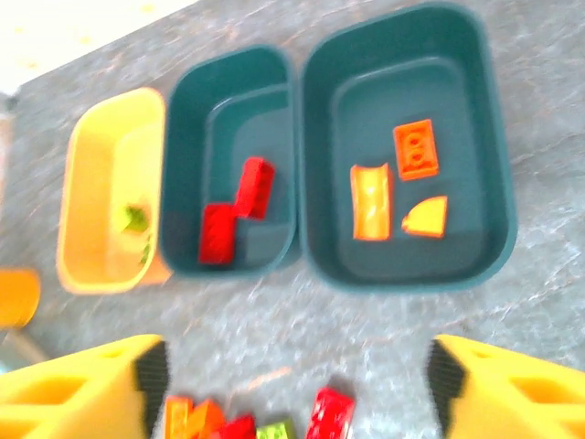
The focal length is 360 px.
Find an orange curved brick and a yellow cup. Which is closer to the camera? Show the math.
Orange curved brick: at (370, 182), depth ≈ 32.9 cm
Yellow cup: at (19, 283), depth ≈ 53.7 cm
Comparison: 32.9 < 53.7
Closer to the camera: orange curved brick
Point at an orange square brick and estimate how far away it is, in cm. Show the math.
Location: (417, 162)
Endpoints: (410, 123), (420, 177)
Size in pixels = √((420 - 410)² + (177 - 123)²) = 55 px
Physical size ≈ 5.1 cm
Depth = focal length × physical size / size in pixels = 360 × 5.1 / 55 = 33.4 cm
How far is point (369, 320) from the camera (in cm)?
33.9
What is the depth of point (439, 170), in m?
0.334
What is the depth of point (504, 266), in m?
0.301
